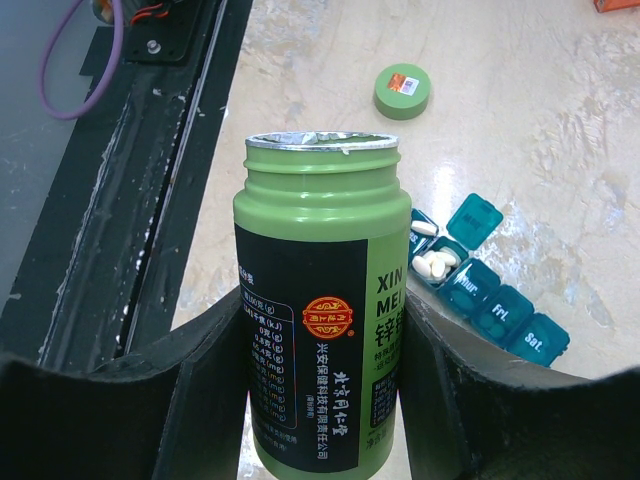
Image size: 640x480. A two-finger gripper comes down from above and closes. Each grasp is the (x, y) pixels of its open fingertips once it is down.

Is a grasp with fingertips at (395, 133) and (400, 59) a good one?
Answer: Yes

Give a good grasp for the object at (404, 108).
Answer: [[363, 92], [440, 97]]

